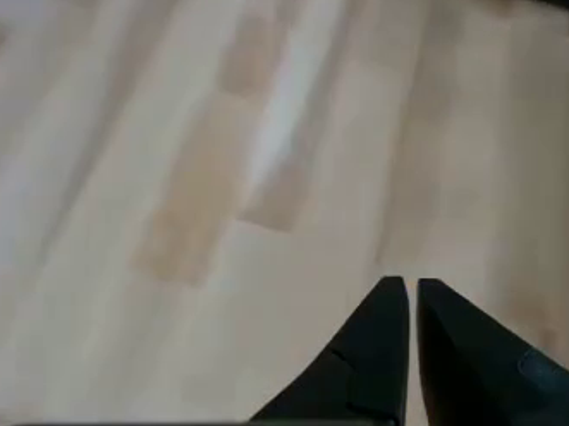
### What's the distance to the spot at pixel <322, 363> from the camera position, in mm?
72 millimetres

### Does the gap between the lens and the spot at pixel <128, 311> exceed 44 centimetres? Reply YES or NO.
NO

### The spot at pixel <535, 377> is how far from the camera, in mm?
64 millimetres

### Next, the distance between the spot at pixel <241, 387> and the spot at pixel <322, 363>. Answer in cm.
25.1 centimetres

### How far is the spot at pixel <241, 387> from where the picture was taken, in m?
0.310 metres

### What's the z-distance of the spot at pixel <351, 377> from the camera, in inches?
2.6 inches

